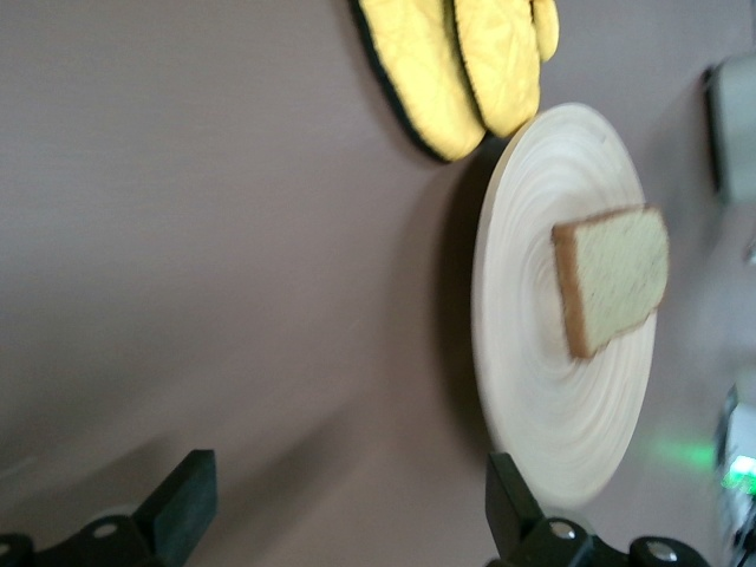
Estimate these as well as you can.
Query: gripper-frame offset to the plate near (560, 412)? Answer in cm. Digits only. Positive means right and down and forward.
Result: (+14.7, +4.9, +18.2)
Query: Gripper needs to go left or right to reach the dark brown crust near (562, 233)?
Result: right
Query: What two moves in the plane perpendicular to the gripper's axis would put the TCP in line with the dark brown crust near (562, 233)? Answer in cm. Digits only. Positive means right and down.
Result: (+14.8, -8.8)
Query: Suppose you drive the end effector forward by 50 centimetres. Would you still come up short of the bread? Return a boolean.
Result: False
